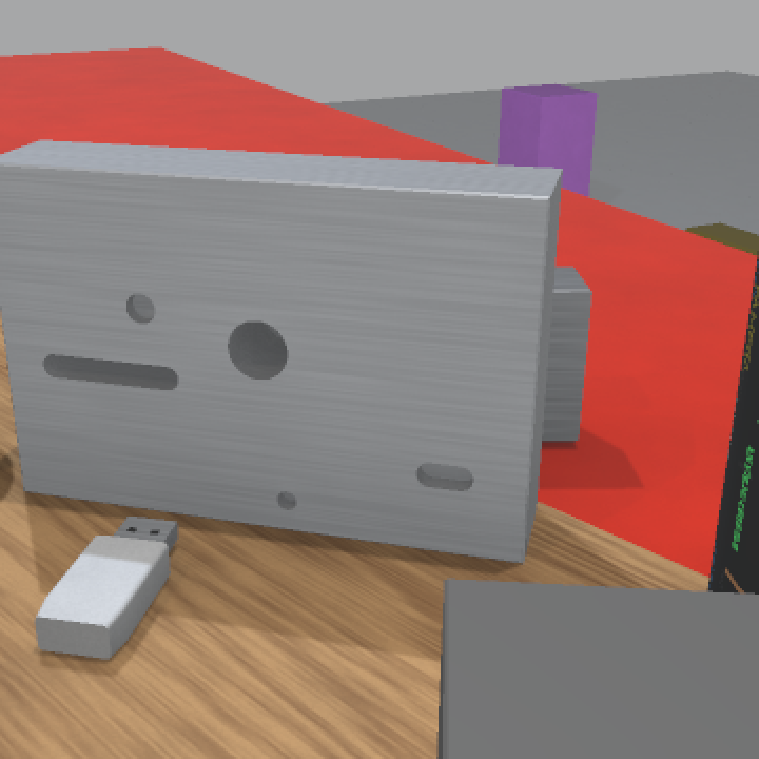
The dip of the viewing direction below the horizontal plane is 23°.
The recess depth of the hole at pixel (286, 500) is 0.4 centimeters.
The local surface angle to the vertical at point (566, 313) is 0°.
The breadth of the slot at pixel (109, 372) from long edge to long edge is 0.6 centimeters.
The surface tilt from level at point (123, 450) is 90°.
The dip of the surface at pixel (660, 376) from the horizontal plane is 0°.
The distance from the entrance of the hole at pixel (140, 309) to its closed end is 0.4 centimeters.
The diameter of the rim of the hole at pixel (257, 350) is 1.4 centimeters.
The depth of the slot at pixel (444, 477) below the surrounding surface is 0.5 centimeters.
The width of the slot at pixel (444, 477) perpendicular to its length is 0.6 centimeters.
